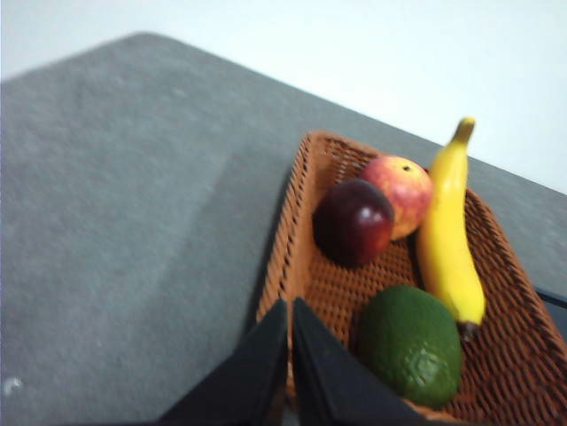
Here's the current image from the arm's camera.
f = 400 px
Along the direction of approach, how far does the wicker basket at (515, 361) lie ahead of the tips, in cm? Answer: 11.2 cm.
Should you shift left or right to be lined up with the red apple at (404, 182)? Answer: Right.
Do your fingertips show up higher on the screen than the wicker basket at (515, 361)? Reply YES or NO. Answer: YES.
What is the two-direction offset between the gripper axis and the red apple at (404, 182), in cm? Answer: Right: 9.5 cm / down: 2.3 cm.
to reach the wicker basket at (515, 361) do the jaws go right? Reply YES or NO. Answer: YES.
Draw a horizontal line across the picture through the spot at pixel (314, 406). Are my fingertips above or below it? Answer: Above.
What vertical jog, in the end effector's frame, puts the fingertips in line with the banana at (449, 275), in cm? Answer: Down: 8.2 cm.
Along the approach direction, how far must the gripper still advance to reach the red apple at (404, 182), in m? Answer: 0.221 m.
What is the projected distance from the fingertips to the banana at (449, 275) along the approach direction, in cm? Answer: 16.8 cm.
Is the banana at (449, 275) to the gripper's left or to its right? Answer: Right.
